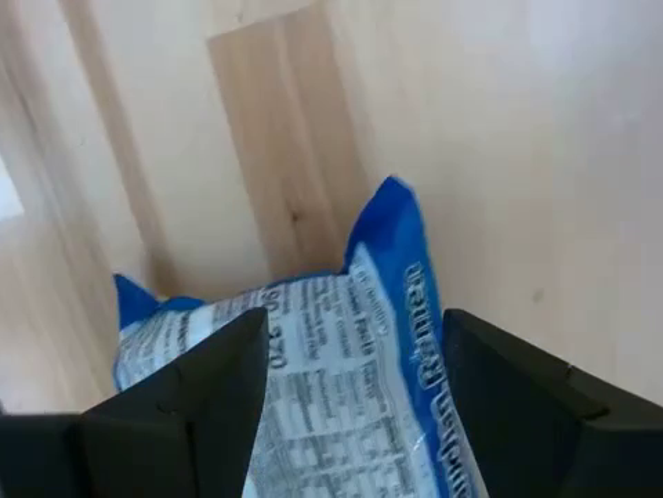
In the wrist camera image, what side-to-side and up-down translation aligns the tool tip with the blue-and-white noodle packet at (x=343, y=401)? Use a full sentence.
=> Before approaching the blue-and-white noodle packet at (x=343, y=401), the arm must first move 0.4 cm to the left and 2.4 cm down.
